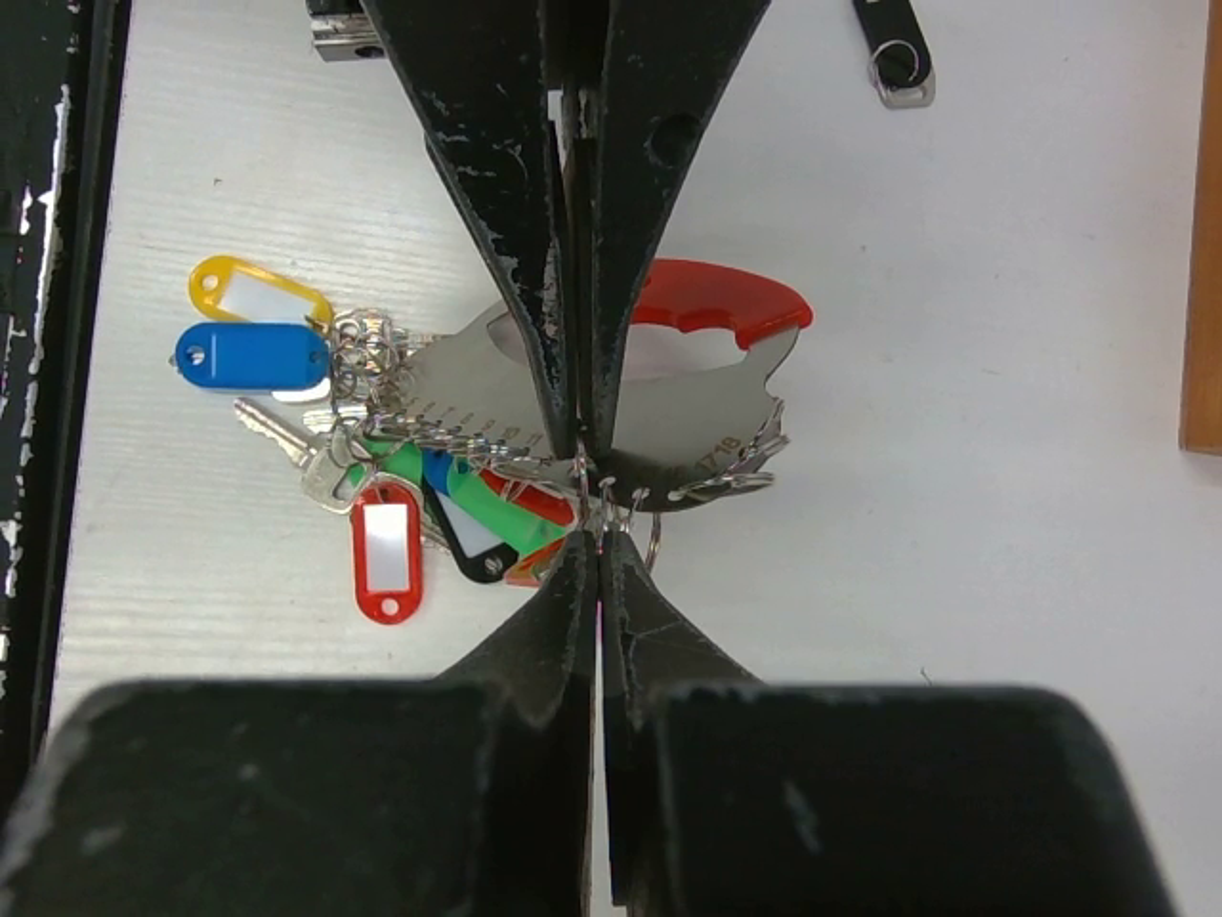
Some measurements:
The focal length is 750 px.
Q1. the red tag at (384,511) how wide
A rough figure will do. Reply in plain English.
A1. 0.02 m wide.

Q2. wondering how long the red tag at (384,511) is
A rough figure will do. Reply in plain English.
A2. 0.05 m, roughly.

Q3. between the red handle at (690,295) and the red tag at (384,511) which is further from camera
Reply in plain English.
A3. The more distant is the red tag.

